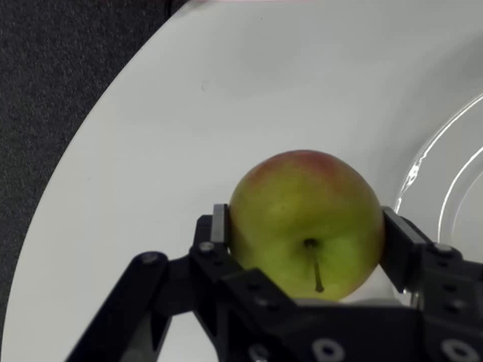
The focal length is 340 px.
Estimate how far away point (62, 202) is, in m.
0.340
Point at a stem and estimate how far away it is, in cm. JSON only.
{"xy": [311, 243], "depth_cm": 13.9}
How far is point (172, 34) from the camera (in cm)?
28.8
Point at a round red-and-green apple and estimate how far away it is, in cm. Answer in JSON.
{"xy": [307, 217], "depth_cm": 13.4}
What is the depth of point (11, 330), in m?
0.385
